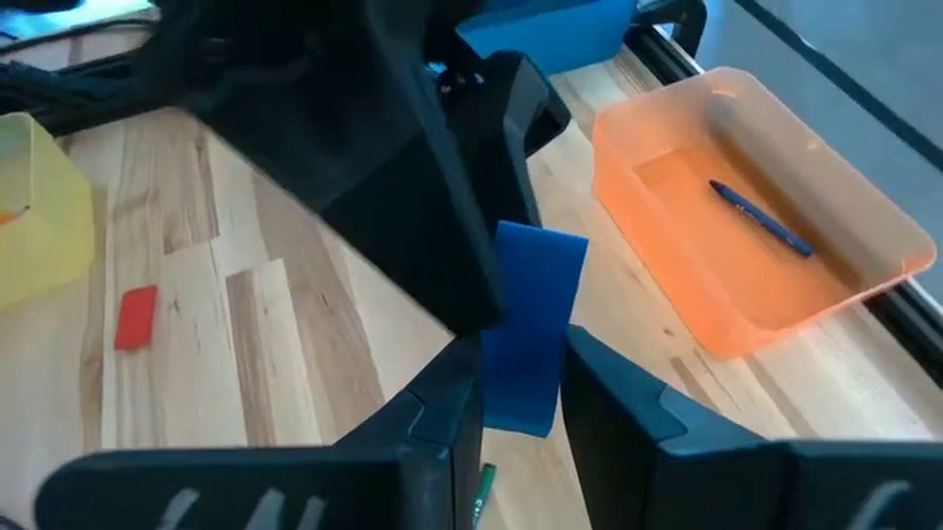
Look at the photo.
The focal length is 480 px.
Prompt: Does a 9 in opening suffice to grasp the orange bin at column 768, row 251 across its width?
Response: yes

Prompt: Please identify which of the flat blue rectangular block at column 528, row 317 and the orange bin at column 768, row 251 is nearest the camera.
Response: the flat blue rectangular block

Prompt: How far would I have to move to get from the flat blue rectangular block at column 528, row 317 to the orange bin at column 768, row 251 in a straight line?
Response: 31.8 cm

